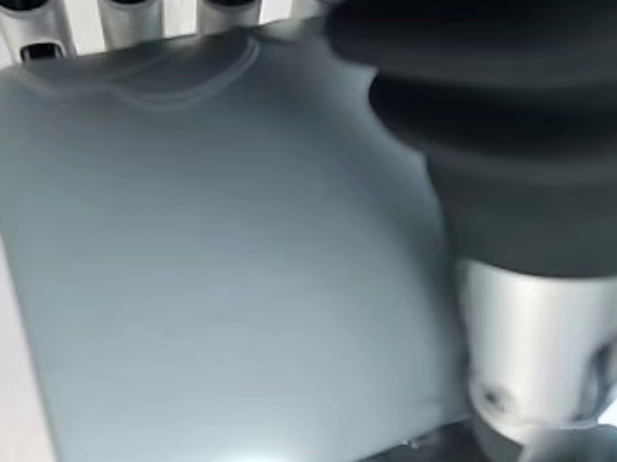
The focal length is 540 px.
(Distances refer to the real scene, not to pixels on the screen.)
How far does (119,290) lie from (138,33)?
8.3 cm

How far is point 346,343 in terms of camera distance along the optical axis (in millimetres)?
83

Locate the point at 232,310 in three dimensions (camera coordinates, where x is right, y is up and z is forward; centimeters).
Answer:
(-1.1, -1.2, 7.8)

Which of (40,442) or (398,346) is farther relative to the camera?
(40,442)

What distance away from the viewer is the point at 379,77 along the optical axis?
7.2cm

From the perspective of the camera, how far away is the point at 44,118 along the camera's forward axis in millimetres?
80

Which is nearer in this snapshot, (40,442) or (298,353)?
(298,353)

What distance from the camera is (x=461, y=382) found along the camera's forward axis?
91mm

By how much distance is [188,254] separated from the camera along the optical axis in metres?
0.078

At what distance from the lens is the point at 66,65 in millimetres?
88

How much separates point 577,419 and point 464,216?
0.037 m

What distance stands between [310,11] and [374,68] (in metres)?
0.072

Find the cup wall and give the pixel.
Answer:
(212, 301)

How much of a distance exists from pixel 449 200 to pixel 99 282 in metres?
0.049

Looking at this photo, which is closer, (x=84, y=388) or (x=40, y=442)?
(x=84, y=388)

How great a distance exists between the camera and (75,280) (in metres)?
0.073

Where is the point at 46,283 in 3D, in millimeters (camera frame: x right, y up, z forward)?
(-37, -7, 72)

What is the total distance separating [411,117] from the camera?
6.7cm
